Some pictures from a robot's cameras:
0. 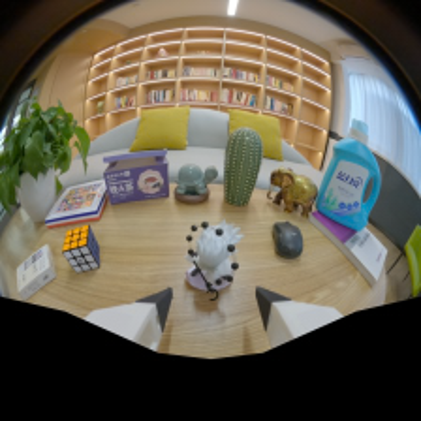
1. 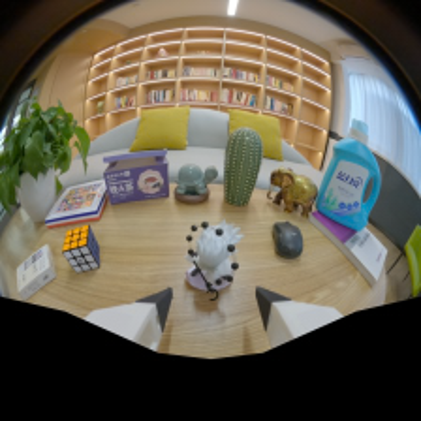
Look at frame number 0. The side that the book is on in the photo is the right.
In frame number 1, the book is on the right.
